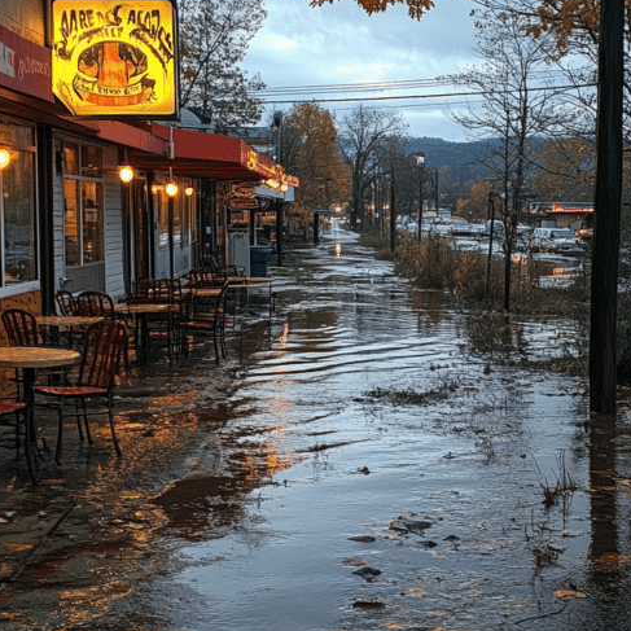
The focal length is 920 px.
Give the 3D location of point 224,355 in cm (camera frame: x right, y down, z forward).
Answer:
(-130, 57, 1326)

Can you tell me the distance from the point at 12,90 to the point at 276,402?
4.21 m

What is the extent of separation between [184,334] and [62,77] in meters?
4.68

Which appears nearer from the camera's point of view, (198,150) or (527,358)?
(527,358)

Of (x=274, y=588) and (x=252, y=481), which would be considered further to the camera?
(x=252, y=481)

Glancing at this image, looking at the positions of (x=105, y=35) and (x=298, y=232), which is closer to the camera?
(x=105, y=35)

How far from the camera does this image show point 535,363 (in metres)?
12.5

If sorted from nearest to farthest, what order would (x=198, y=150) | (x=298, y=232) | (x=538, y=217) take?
1. (x=198, y=150)
2. (x=538, y=217)
3. (x=298, y=232)

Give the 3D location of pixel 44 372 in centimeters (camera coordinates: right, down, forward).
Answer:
(-306, 64, 1046)

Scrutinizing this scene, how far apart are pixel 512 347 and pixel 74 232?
6761 millimetres

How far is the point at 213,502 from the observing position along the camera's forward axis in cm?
644

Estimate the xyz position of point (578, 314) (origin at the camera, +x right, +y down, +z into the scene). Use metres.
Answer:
(3.36, -0.02, 11.90)

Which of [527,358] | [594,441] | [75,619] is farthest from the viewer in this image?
[527,358]

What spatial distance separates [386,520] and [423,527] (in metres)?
0.27

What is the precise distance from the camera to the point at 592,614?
463 centimetres

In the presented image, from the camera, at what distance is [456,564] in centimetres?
529

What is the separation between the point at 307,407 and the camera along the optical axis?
31.7 ft

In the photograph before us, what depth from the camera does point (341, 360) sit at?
12.8m

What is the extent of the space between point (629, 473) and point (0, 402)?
4.90m

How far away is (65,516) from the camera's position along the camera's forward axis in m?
6.06

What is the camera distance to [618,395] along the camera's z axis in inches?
407

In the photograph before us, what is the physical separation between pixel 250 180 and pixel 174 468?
23020 millimetres

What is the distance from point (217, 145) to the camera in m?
17.5
